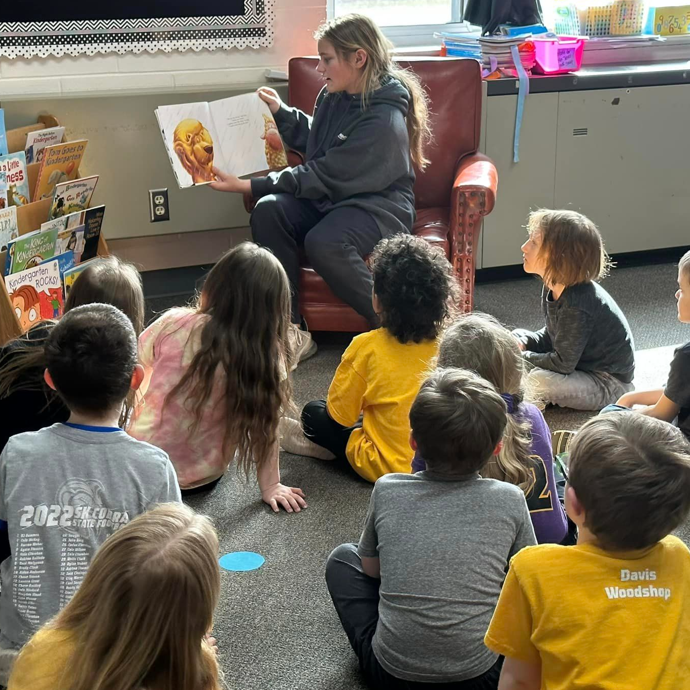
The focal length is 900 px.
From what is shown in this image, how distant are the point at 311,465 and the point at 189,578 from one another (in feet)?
5.15

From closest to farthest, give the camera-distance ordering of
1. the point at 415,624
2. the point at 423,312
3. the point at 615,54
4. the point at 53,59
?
the point at 415,624, the point at 423,312, the point at 53,59, the point at 615,54

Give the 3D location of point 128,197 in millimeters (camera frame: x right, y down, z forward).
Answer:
(-887, -603, 3676)

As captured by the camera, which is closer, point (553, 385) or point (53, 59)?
point (553, 385)

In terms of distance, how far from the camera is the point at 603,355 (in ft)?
9.13

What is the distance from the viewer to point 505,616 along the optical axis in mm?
1231

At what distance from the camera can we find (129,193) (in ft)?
12.0

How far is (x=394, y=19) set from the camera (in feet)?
14.3

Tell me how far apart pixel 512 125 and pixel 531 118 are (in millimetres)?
97

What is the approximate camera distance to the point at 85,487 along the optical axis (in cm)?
144

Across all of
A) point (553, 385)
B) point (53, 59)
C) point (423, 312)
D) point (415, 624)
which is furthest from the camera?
point (53, 59)

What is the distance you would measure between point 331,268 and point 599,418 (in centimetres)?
186

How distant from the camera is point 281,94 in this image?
3.76m

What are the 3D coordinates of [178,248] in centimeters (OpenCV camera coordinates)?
(-72, -42, 387)

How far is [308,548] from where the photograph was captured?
2.14m

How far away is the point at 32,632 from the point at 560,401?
1.83 meters

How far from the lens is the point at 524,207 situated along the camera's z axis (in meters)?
3.96

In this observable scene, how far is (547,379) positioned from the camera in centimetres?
279

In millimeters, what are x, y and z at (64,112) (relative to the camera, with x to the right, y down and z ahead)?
(-1091, -904, 3500)

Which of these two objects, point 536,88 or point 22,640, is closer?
point 22,640

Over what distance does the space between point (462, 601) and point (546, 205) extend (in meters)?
2.83

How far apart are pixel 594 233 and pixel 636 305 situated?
3.84 ft
